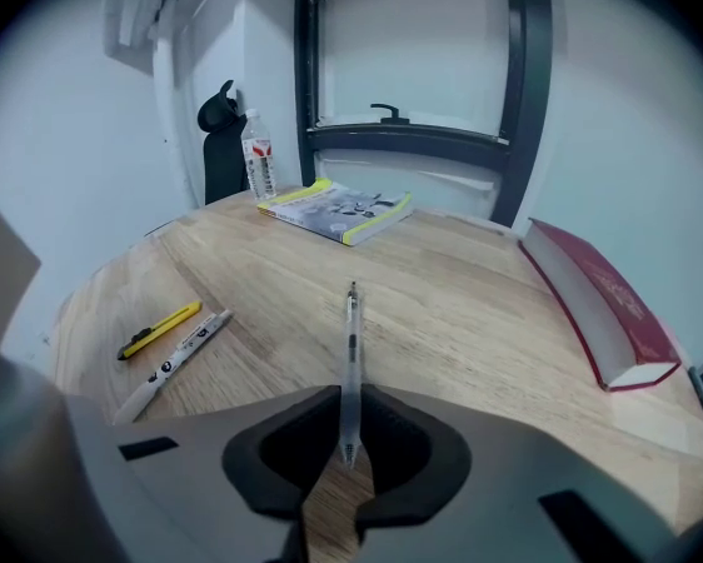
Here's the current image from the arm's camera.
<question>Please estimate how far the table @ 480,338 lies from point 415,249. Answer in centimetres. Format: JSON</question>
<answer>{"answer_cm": 14.3}</answer>
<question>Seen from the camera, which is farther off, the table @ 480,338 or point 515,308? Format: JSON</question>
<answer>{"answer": "point 515,308"}</answer>
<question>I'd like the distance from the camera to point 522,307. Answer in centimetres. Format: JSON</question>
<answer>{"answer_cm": 16.0}</answer>
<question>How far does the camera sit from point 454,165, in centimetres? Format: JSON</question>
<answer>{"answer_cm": 59.0}</answer>
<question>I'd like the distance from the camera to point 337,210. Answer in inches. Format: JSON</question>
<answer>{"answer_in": 12.5}</answer>
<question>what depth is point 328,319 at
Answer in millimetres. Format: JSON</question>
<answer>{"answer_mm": 155}</answer>
